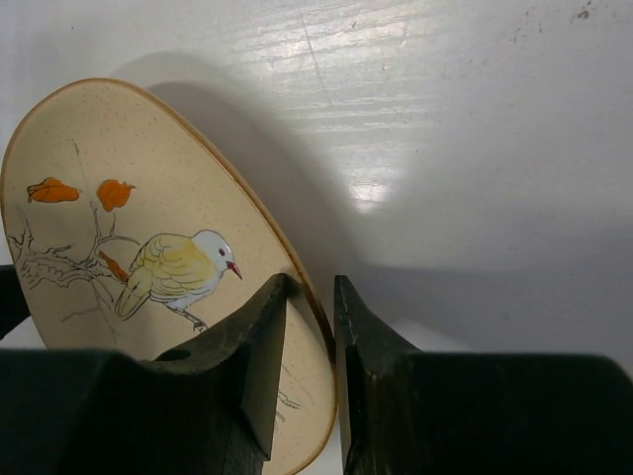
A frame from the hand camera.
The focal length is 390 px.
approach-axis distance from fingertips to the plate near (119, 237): 1.3 in
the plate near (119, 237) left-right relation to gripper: left
